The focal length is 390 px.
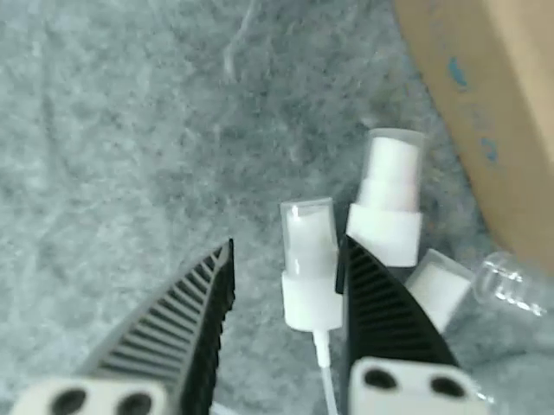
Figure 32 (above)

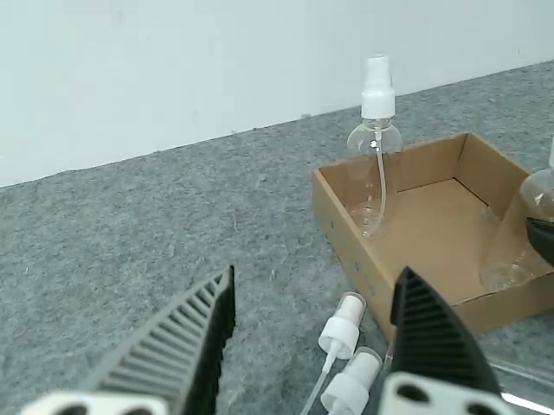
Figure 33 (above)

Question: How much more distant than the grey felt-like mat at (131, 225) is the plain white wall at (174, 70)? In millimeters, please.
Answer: 70

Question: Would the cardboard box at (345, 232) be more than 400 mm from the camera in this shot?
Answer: no

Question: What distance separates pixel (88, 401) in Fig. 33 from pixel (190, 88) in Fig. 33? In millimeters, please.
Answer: 402

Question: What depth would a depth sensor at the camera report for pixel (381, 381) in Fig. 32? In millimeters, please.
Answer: 76

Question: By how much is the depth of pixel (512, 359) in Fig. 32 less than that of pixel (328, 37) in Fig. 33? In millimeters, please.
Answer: 302

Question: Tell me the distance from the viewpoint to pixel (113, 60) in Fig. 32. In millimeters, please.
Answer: 138

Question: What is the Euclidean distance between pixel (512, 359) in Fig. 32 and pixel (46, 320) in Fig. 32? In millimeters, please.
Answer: 180

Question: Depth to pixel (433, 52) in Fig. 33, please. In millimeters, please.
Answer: 497

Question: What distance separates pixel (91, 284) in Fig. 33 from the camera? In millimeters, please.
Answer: 299

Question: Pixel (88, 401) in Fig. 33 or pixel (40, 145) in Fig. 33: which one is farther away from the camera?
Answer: pixel (40, 145) in Fig. 33

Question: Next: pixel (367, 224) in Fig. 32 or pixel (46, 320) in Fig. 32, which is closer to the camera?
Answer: pixel (367, 224) in Fig. 32

